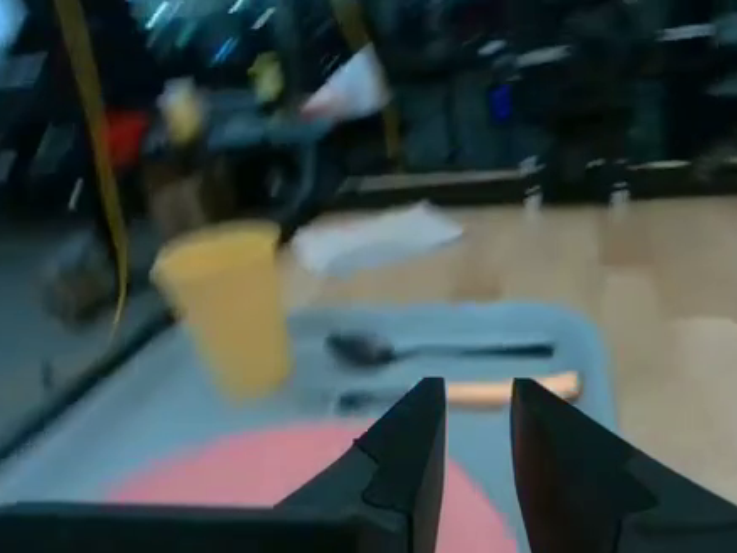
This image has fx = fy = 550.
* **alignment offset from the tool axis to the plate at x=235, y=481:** Left by 11.8 cm, down by 14.1 cm
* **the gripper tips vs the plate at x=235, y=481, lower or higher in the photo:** Higher
